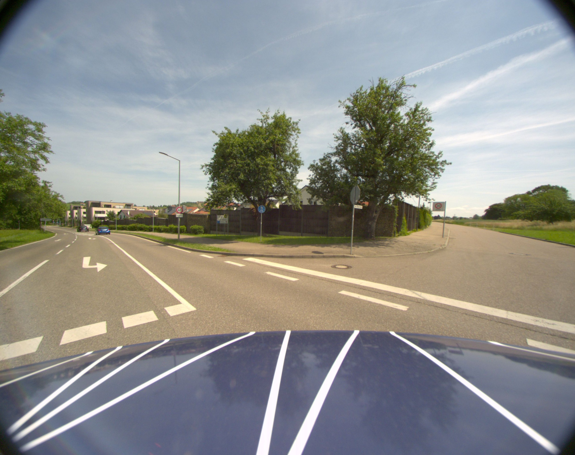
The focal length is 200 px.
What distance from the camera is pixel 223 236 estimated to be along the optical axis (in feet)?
77.1

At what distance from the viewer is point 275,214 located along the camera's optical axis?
78.2ft

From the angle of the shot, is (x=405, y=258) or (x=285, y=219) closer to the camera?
(x=405, y=258)

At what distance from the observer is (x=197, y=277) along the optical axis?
6777mm

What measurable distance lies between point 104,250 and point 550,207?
69673 mm

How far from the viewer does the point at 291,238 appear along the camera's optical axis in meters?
19.5

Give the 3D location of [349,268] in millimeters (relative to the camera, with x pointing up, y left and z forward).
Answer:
(-1595, -2516, 8384)

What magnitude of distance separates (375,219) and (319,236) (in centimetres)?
700

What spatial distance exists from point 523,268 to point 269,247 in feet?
40.3

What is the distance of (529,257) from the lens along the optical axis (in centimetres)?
1105

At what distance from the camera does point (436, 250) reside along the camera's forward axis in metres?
12.4

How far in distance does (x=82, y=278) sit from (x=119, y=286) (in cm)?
216

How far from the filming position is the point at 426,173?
13016 mm

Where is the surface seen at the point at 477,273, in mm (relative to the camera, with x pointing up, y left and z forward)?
(-1637, -7024, 7514)

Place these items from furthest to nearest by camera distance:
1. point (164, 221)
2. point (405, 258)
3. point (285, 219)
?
point (164, 221), point (285, 219), point (405, 258)

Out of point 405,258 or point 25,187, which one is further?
point 25,187

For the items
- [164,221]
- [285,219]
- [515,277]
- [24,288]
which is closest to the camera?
[24,288]

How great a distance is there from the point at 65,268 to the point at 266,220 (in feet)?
58.3

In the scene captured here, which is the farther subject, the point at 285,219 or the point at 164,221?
the point at 164,221

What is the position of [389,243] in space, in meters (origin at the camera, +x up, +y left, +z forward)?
(-0.99, -7.13, 14.32)

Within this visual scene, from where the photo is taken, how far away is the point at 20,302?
4.50m

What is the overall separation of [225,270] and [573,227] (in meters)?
45.0

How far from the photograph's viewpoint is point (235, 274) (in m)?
7.24
